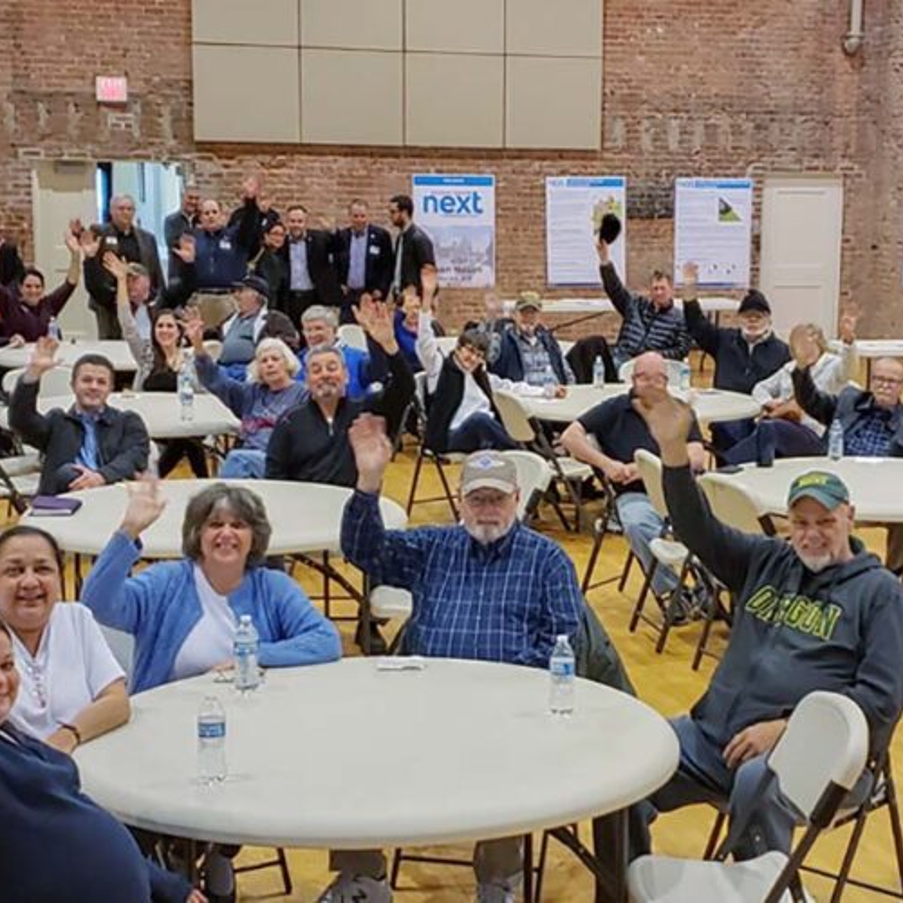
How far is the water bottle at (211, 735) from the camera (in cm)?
372.3
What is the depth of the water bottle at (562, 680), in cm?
423.8
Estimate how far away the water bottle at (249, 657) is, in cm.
435.2
